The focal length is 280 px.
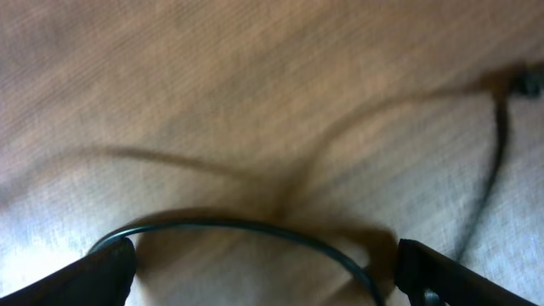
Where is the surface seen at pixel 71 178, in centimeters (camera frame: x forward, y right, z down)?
(10.3, -7.4, 1.0)

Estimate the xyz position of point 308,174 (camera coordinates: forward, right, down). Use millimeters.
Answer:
(103, 15, 8)

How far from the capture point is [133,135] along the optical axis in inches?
4.10

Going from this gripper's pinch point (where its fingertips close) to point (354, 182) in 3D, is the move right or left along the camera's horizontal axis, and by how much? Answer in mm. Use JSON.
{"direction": "right", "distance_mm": 32}

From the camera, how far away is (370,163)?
0.103 meters

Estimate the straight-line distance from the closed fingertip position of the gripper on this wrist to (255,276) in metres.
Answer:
0.013

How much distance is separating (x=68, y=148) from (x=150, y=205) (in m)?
0.039

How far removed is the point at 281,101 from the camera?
0.345 feet

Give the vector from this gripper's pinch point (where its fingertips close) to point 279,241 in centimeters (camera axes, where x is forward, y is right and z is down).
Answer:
(0.7, 0.4, -0.2)

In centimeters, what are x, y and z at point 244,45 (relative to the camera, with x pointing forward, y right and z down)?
(10.7, -1.0, -4.1)

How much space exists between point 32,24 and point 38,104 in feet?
0.105

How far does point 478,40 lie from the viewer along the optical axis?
4.20 inches

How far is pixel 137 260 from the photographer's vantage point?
101 millimetres

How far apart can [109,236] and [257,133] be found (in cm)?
6.7

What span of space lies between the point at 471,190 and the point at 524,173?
0.021 metres

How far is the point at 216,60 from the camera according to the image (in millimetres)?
106

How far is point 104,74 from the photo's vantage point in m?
0.106

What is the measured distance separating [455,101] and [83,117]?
0.143 meters

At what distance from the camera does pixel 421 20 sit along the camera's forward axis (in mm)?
107

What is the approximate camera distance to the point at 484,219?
10.2 cm
